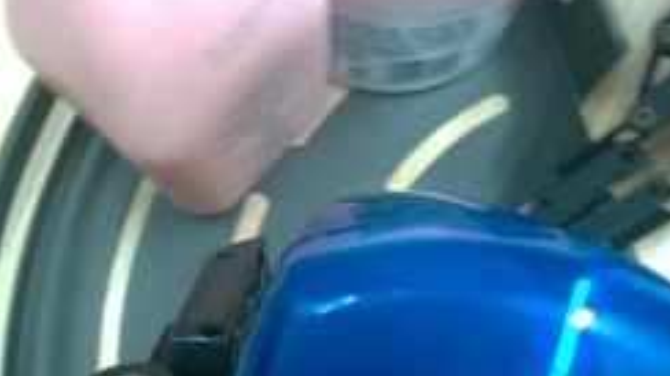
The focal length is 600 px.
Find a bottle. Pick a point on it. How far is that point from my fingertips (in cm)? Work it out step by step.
Where the fingertips would meet: at (366, 308), depth: about 11.4 cm
Bottle: at (168, 28), depth: about 12.1 cm
Ahead = object depth - fingertip depth = 12.1 - 11.4 = 0.7 cm
Right of the fingertips: about -3.9 cm
Down from the fingertips: about -5.6 cm
Straight-line distance = sqrt(ahead^2 + right^2 + down^2) = sqrt(0.7^2 + (-3.9)^2 + (-5.6)^2) = 6.9 cm
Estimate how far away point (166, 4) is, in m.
0.12
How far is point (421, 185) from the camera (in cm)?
21.2
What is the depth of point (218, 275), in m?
0.10
